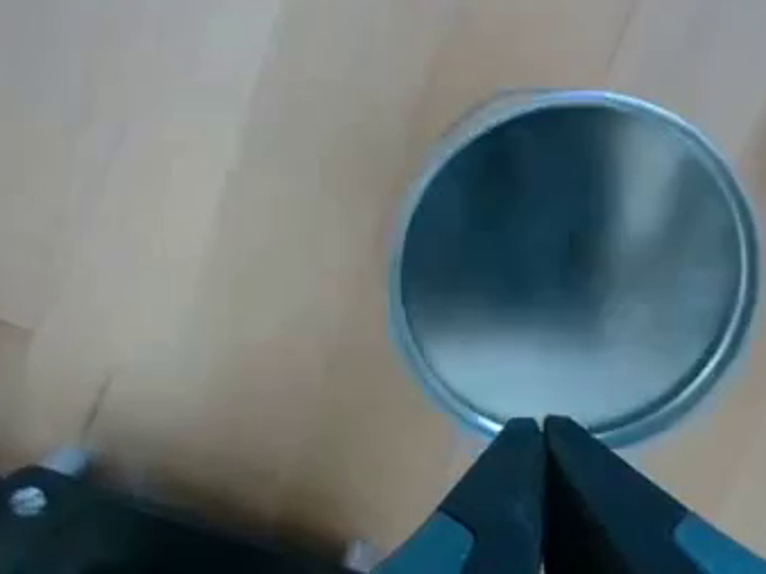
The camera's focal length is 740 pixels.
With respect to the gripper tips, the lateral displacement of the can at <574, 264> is 1.0 cm right.
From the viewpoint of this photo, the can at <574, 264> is 13.9 cm away.
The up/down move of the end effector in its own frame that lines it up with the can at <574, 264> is 1.8 cm up.
